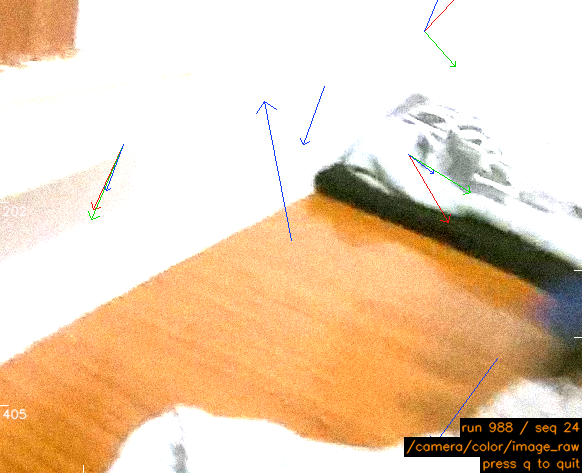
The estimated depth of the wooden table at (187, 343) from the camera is 10.8 inches.
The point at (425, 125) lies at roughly 21.4 inches from the camera.
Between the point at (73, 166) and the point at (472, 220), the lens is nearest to the point at (73, 166).
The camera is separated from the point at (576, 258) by 16.7 inches.
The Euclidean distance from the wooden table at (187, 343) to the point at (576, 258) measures 11.3 inches.
